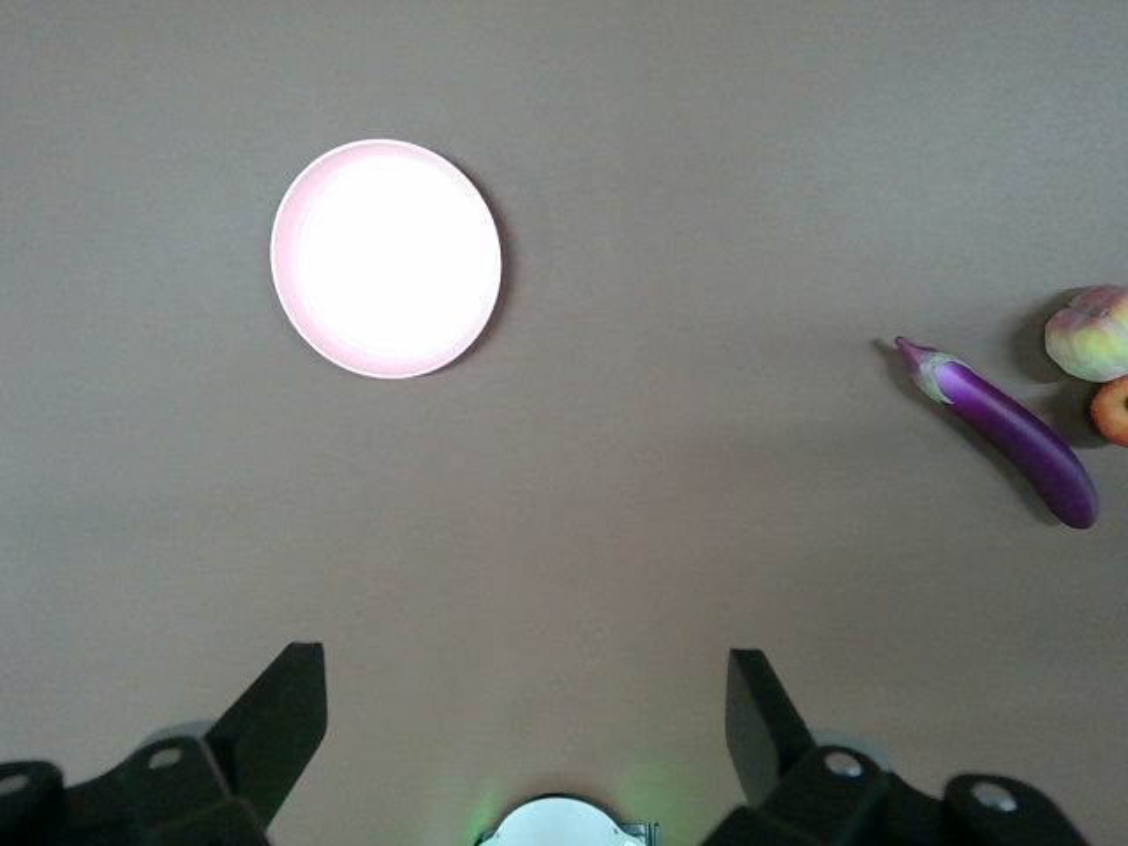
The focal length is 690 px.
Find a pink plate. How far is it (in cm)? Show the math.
Pixel: (385, 247)
Edge pixels: (385, 140), (385, 378)
Size in the image = 378 - 140 = 238 px
Physical size ≈ 19.8 cm
Distance from the camera = focal length · physical size / size in the image = 690 · 19.8 / 238 = 57.4 cm
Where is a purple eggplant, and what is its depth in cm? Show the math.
Pixel: (1019, 436)
Edge pixels: (987, 439), (1019, 404)
Size in the image = √((1019 - 987)² + (439 - 404)²) = 47 px
Physical size ≈ 3.9 cm
Distance from the camera = focal length · physical size / size in the image = 690 · 3.9 / 47 = 57.3 cm
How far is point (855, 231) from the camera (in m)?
0.583
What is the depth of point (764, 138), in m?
0.568
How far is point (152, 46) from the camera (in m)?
0.569
